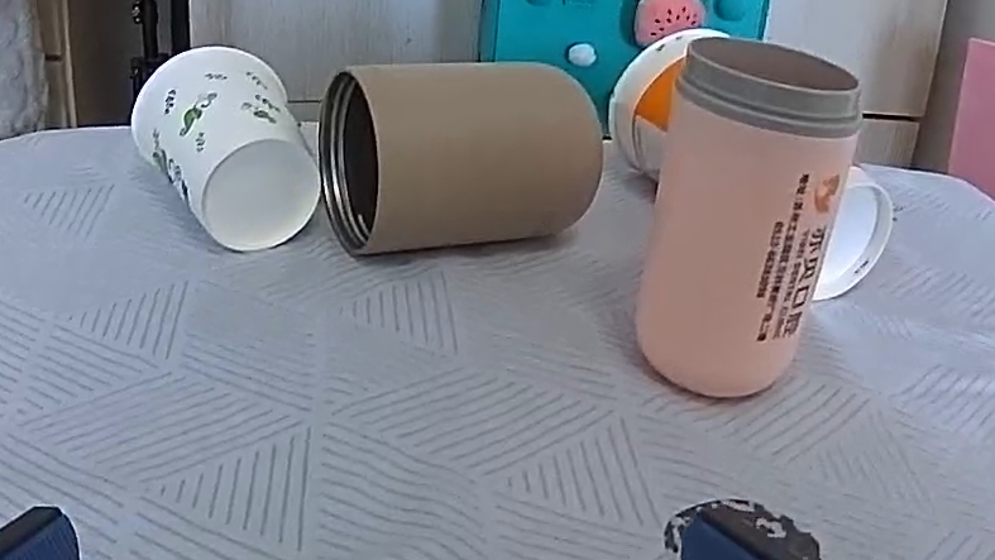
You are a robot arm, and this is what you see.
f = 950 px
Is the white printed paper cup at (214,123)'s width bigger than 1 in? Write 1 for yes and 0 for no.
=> 1
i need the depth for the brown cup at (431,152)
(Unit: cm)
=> I'd estimate 34.5 cm.
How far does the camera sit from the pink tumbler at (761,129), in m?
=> It's about 0.251 m away.
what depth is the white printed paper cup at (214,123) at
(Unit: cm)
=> The depth is 36.9 cm.
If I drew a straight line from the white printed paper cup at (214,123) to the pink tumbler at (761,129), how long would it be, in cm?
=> It's about 21.1 cm.
